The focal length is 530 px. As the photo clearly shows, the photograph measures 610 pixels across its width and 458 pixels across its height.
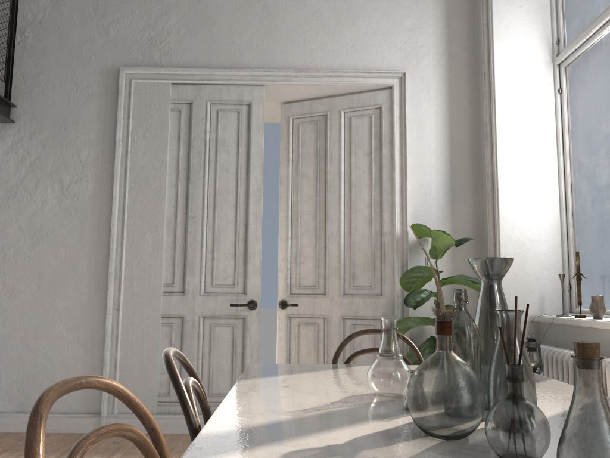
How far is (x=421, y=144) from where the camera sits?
14.4 feet

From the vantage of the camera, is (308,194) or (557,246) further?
(308,194)

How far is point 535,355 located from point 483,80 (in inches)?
89.8

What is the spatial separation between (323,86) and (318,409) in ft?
11.8

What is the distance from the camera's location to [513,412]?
890 millimetres

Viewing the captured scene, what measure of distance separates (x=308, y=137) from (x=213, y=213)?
1.11m

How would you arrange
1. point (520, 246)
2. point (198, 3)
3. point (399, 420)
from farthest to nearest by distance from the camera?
point (198, 3) → point (520, 246) → point (399, 420)

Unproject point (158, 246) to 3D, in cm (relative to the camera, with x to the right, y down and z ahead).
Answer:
(-118, 10, 426)

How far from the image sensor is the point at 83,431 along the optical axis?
4051 millimetres

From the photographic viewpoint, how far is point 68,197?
4294mm

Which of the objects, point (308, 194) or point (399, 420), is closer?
point (399, 420)

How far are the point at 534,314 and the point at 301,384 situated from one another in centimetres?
276

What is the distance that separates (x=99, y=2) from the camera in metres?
4.50

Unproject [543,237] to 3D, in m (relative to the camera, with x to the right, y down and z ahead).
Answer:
(1.77, 0.03, 3.93)

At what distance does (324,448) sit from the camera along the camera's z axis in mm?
976

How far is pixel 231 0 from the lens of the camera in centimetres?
451

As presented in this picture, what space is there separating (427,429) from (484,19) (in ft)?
13.1

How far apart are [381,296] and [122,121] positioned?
2562 mm

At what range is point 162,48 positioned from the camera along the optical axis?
4454mm

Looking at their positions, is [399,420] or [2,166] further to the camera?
[2,166]

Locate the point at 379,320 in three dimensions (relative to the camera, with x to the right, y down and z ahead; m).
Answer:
(0.60, 0.70, 4.28)

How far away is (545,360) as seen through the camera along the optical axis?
3.36 m

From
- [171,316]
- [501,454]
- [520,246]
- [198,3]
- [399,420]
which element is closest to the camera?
[501,454]
